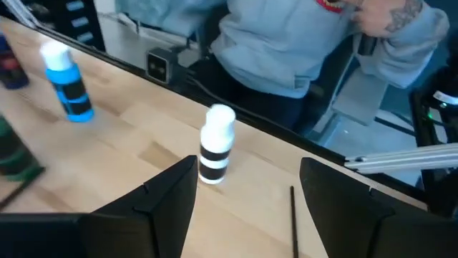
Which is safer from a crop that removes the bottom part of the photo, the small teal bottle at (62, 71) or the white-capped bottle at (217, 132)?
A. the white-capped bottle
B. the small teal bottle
B
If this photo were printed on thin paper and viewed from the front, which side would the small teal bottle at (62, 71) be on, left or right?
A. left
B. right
A
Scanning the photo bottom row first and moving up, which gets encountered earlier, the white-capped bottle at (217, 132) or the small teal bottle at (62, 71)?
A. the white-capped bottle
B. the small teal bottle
A
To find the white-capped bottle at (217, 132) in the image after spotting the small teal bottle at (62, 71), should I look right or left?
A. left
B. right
B
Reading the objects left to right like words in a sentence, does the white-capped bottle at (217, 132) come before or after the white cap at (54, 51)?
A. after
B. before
A
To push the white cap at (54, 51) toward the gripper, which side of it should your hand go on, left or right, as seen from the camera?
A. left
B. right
A
